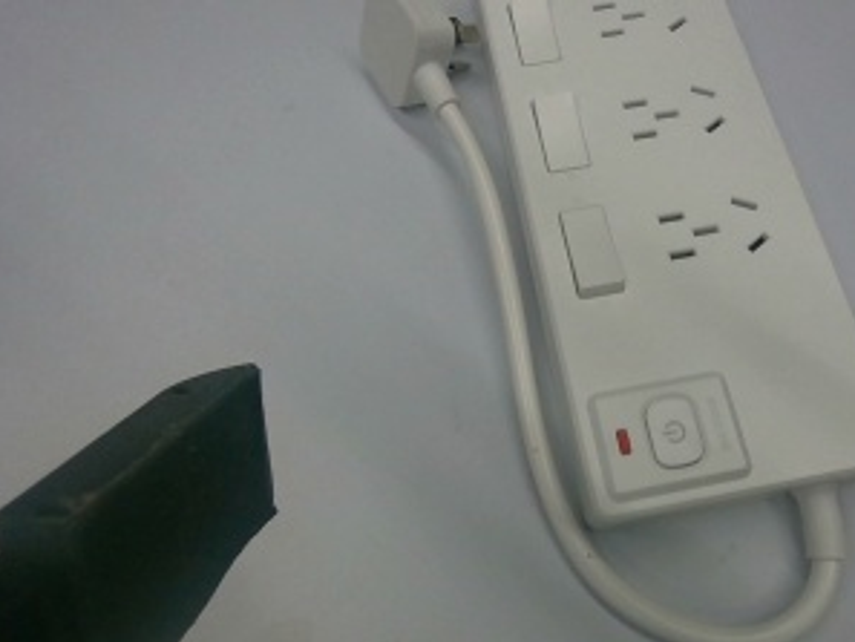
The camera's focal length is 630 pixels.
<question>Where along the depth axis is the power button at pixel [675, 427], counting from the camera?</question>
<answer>6.5 inches</answer>
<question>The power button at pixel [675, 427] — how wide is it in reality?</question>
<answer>0.5 inches</answer>
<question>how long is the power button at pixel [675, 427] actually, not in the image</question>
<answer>0.8 inches</answer>
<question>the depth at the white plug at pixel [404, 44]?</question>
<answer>8.4 inches</answer>
